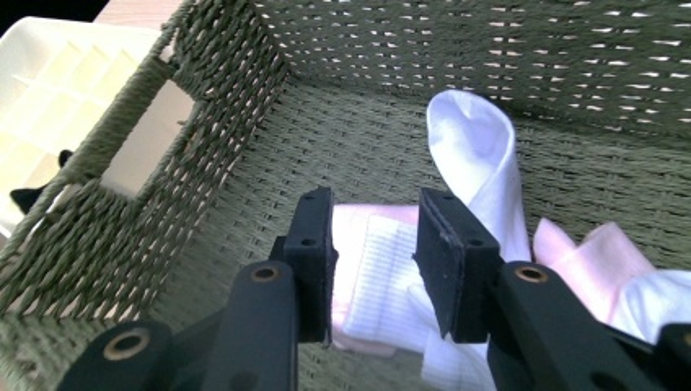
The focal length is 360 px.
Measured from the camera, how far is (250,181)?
0.963 ft

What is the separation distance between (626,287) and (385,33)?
0.196 metres

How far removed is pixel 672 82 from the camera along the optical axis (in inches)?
7.02

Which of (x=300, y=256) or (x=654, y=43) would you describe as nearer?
(x=300, y=256)

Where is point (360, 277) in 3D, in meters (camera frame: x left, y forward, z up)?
(-0.009, 0.204, -0.048)

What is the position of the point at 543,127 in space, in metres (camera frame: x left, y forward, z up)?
(-0.130, 0.230, 0.043)

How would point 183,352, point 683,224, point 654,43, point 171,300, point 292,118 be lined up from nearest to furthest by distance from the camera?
point 183,352
point 654,43
point 683,224
point 171,300
point 292,118

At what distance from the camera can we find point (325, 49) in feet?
0.913

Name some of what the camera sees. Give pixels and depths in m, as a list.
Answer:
- pink sock (598, 251): 0.168 m
- white sock (479, 153): 0.226 m

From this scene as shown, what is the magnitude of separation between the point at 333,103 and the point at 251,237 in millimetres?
128

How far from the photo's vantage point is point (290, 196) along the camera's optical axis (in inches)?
10.82

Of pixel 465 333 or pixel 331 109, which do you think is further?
pixel 331 109

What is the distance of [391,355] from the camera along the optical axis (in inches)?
8.12

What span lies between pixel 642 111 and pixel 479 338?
20.1 centimetres

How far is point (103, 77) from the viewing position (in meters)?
0.364

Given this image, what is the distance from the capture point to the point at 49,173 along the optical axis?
0.340m

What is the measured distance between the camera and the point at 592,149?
21.5 cm

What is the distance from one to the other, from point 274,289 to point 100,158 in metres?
0.195
